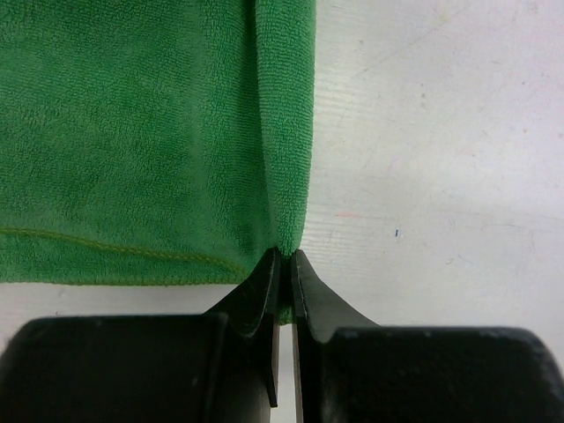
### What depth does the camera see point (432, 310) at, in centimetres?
22.0 cm.

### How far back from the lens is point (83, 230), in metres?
0.170 m.

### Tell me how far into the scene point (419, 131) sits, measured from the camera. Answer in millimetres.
192 mm.

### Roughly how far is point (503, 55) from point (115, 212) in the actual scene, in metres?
0.227 m.

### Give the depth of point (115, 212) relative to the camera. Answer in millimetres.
171 mm.

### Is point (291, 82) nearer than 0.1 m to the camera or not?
Nope.

